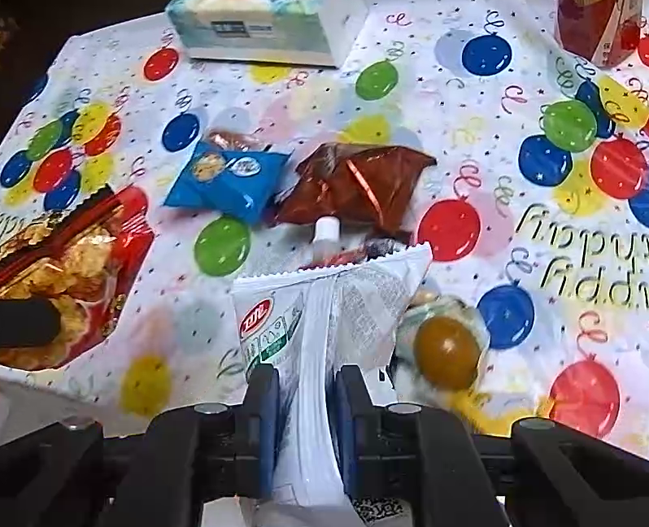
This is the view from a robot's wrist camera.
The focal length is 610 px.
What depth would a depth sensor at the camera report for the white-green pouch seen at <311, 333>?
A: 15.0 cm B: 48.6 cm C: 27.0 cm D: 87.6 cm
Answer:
A
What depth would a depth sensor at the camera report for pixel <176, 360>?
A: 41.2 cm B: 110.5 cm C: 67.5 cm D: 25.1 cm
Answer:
A
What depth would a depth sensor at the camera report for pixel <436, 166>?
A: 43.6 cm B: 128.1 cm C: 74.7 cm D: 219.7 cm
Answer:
A
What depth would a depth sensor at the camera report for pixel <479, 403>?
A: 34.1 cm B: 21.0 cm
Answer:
A
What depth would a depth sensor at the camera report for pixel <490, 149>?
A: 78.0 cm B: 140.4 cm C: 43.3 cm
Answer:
C
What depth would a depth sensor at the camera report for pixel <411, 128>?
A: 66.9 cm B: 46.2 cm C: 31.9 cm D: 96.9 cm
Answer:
B
